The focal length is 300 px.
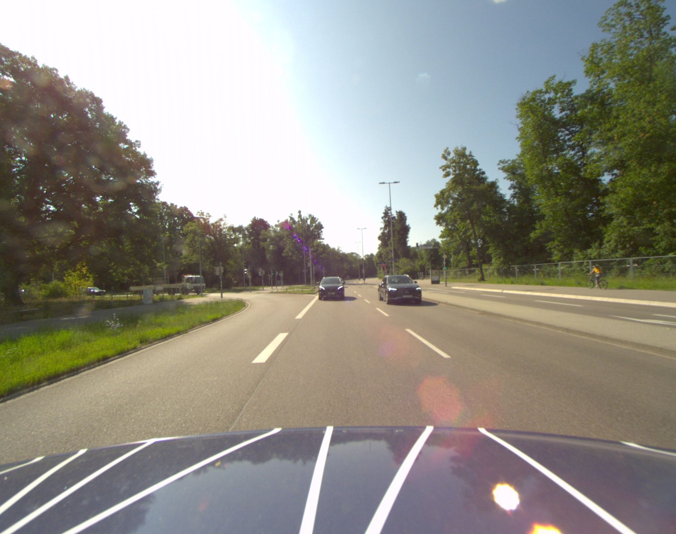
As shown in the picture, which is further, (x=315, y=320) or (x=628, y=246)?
(x=628, y=246)

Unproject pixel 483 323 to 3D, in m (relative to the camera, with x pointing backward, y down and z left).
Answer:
(-9.73, 1.86, -4.75)

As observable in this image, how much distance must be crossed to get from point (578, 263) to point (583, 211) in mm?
6783

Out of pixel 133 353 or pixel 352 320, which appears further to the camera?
pixel 352 320

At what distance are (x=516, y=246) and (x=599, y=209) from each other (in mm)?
9828

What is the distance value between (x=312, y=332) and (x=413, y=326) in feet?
10.6

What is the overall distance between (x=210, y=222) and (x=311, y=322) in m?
49.5

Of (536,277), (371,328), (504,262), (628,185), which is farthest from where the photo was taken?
(504,262)

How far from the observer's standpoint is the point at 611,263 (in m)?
27.0

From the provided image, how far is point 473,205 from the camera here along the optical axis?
42578 millimetres

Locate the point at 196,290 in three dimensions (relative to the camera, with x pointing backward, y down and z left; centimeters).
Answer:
(-3853, 320, 1892)

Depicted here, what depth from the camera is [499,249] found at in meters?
45.2

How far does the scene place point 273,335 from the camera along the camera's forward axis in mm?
8691

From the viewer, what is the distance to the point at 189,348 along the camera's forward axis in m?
7.50

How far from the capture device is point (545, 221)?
122 ft

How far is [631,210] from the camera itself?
24.4m

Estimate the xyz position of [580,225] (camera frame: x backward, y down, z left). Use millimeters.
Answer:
(-30751, -4085, -24453)

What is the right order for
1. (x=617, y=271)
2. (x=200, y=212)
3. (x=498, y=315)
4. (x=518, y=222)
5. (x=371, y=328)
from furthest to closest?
1. (x=200, y=212)
2. (x=518, y=222)
3. (x=617, y=271)
4. (x=498, y=315)
5. (x=371, y=328)

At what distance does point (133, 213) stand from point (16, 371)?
82.3 feet

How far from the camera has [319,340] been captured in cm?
778

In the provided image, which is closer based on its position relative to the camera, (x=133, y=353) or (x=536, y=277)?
(x=133, y=353)

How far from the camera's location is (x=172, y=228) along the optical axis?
66.8 meters

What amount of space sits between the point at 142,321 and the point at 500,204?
45.3m
